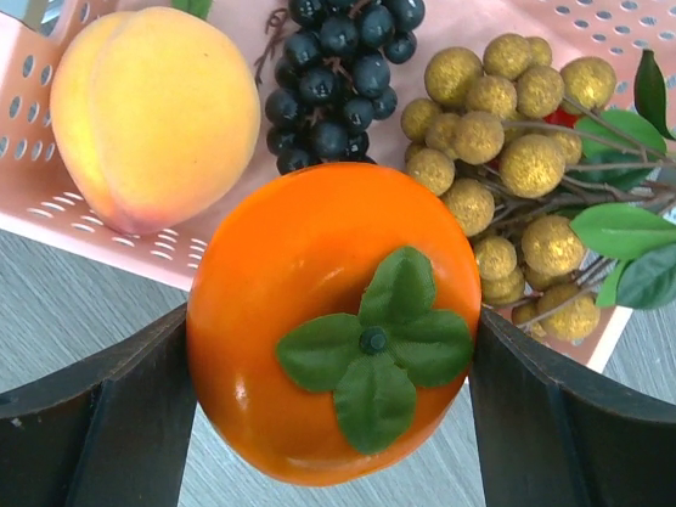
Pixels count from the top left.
- Distance (pixel (491, 218), the pink basket at (22, 151)): 20 cm.
- camera range to the orange round fruit at (302, 285): 11 cm.
- pixel (184, 497) distance from lens: 28 cm.
- sensor-to-pixel (119, 214) distance: 18 cm.
- range to the pink basket at (22, 151): 18 cm.
